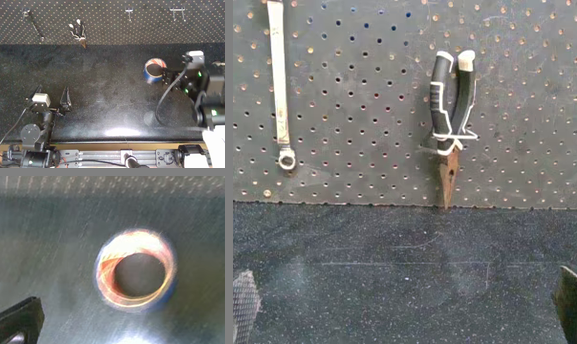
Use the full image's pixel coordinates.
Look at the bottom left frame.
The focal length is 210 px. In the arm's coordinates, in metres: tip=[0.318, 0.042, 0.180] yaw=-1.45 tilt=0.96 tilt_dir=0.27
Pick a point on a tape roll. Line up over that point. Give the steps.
Tape roll: pixel (136, 270)
Where the gripper would land: (166, 323)
Offset right in the picture ≈ -0.038 m
Offset up in the picture ≈ 0.067 m
Picture right, in the arm's axes = (cos(yaw), sin(yaw)) = (cos(-1.45), sin(-1.45)) = (0.121, -0.993)
Picture up, in the arm's axes = (-sin(yaw), cos(yaw)) = (0.993, 0.121)
Move = offset right · picture right + offset up · picture up = -0.038 · (0.121, -0.993) + 0.067 · (0.993, 0.121) = (0.062, 0.046) m
Goal = tip + move = (0.318, 0.042) + (0.062, 0.046) = (0.380, 0.088) m
Length of the move = √(0.062² + 0.046²) = 0.077 m
Lined up before the move (within 0.02 m)? 0.077 ≥ 0.02, so no
